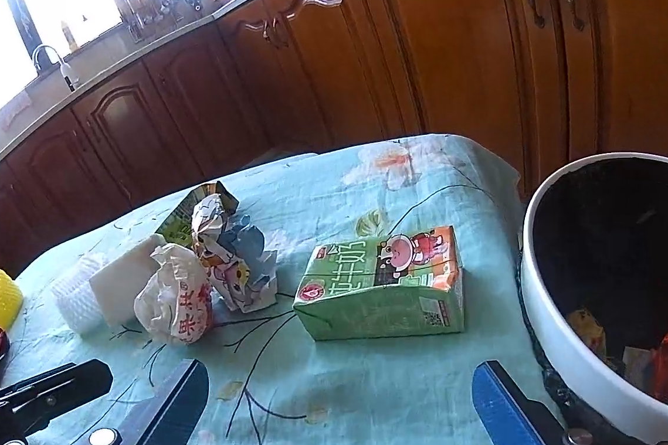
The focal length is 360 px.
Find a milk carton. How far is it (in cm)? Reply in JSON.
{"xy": [385, 291], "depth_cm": 16.9}
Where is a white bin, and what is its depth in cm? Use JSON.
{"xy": [593, 377], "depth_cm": 11.2}
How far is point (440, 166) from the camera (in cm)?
28.8
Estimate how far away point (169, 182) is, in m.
1.446
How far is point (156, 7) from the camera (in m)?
1.310
